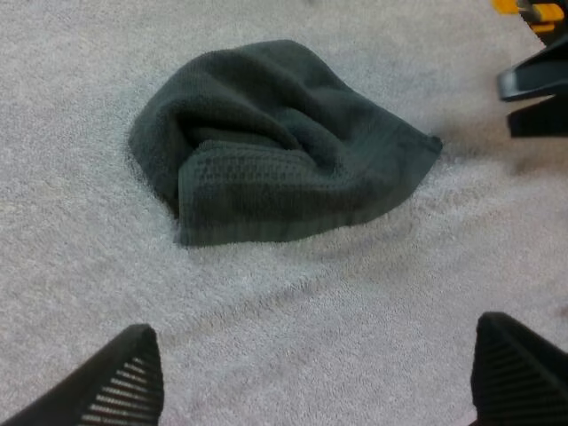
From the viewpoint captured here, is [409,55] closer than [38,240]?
No

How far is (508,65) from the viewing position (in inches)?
25.21

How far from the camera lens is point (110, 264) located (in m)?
0.370

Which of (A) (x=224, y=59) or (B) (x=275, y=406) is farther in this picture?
(A) (x=224, y=59)

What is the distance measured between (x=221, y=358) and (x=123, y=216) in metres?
0.123

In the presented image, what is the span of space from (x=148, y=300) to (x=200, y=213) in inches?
2.85

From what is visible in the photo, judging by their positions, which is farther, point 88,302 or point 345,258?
point 345,258

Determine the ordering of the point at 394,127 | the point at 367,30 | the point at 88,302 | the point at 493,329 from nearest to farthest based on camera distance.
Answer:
the point at 493,329
the point at 88,302
the point at 394,127
the point at 367,30

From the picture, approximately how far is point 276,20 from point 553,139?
0.328 m

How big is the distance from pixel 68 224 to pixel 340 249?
0.204 metres

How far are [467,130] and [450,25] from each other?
0.159 metres

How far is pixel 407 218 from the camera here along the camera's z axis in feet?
1.564

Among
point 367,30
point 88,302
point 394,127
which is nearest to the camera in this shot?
point 88,302

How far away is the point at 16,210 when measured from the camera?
36.7 cm

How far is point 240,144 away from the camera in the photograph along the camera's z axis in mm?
422

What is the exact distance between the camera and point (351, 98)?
1.645 ft

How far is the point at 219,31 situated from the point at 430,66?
233mm

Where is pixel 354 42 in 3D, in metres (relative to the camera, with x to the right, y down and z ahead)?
(0.061, -0.188, 0.567)

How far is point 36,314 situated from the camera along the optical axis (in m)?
0.340

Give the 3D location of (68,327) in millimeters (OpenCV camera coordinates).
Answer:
(-143, 66, 342)

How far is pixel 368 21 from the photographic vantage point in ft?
1.943

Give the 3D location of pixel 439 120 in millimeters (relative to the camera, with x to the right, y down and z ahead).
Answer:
(147, -104, 554)

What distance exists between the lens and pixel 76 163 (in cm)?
39.8
